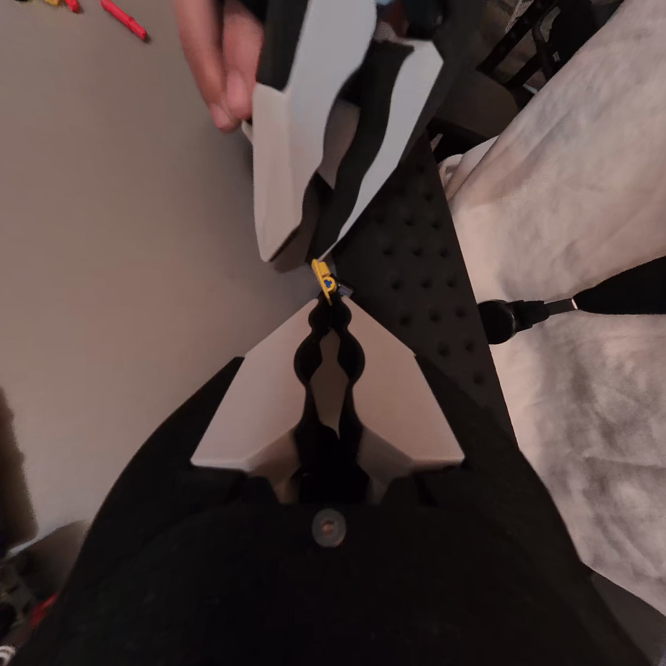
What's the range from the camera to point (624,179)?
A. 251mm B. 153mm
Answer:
B.
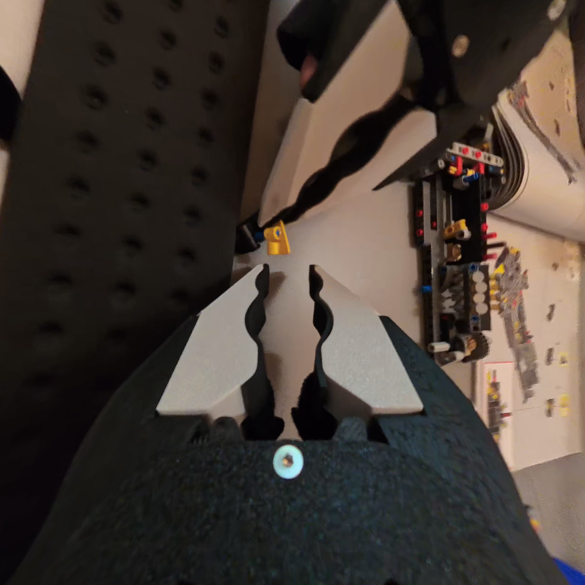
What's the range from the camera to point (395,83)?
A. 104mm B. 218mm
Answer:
A.
